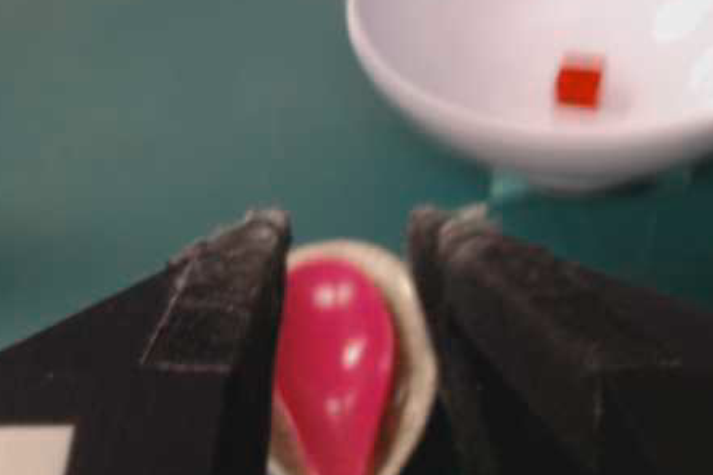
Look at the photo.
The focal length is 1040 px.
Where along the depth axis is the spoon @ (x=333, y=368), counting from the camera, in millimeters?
295 millimeters
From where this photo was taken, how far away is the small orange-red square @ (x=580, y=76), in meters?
0.350 meters
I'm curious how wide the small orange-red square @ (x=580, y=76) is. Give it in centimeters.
1.4 centimeters
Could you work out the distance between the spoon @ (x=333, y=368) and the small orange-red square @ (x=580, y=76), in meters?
0.136 meters
